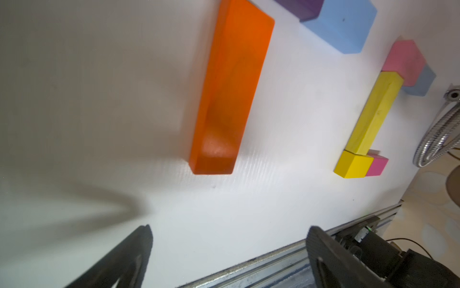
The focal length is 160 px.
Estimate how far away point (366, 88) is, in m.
0.177
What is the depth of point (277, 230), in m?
0.196
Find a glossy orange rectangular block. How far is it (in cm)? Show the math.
Location: (231, 87)
Endpoints: (203, 83), (254, 94)
Apparent size = √((254 − 203)² + (94 − 83)²) = 52 px
Real size ≈ 3.1 cm
Distance from the camera = focal length × real size / apparent size = 160 × 3.1 / 52 = 9.5 cm
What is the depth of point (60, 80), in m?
0.067
